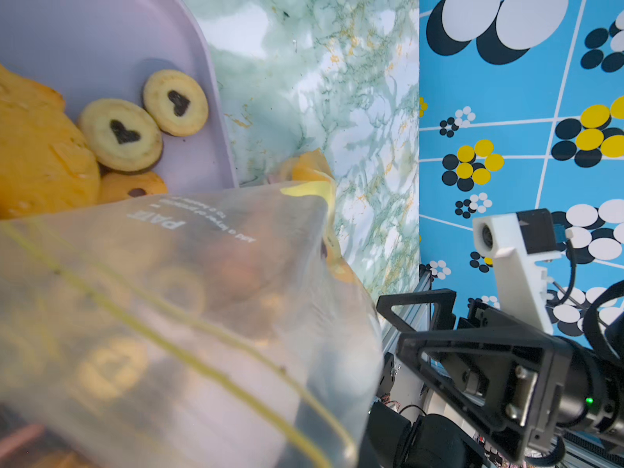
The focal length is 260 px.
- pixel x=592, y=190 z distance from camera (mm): 369
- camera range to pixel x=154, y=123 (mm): 129
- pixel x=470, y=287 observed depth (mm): 557
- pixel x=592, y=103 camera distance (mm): 332
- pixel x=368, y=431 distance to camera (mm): 378
